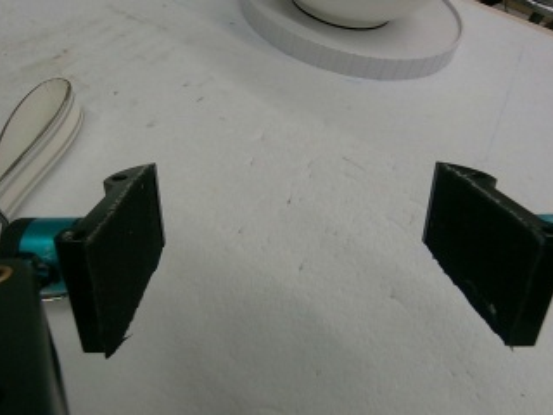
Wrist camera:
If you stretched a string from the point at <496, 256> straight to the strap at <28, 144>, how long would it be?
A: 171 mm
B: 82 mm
A
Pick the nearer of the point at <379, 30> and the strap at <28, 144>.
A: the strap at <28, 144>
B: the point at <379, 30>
A
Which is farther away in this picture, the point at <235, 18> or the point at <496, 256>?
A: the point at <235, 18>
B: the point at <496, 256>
A
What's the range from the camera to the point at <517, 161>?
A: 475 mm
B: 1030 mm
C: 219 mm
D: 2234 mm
C
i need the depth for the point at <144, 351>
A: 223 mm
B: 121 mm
B
